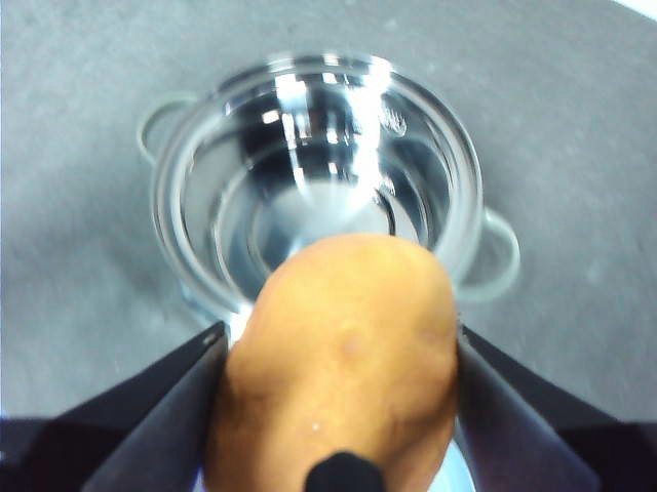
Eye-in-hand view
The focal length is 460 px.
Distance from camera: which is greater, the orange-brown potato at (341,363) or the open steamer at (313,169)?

the open steamer

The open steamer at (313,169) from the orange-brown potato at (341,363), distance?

around 36.0 centimeters

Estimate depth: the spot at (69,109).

around 52.1 centimeters

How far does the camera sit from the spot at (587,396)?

around 40.2 centimeters

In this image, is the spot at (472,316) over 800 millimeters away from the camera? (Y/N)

N

